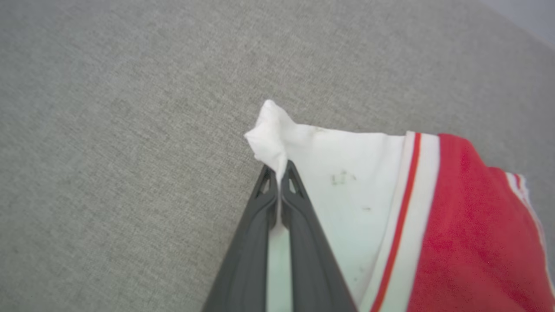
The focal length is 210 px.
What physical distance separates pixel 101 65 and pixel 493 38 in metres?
0.303

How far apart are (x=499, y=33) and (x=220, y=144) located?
10.24 inches

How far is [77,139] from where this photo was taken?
0.379 feet

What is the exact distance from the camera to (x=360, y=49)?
0.147 meters

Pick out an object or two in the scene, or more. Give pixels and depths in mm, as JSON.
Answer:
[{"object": "white sleeve", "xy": [347, 186], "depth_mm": 124}, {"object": "garment", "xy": [468, 242], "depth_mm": 124}]

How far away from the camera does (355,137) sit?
5.10 inches

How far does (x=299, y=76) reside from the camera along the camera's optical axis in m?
0.136

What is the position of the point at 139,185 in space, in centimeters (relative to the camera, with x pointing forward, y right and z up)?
(11.4, -7.5, -1.7)

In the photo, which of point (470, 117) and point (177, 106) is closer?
point (177, 106)

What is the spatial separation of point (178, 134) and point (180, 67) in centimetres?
4.3

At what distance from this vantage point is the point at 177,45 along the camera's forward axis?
0.132 metres

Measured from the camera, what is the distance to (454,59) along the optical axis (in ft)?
0.515

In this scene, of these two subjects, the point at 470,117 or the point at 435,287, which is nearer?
the point at 435,287

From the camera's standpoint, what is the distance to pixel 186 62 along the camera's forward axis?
130 mm

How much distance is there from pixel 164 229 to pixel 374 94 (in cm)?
15.1

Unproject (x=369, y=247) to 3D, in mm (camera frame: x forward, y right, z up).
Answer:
(122, 54, -54)

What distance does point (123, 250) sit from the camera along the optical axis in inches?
4.29
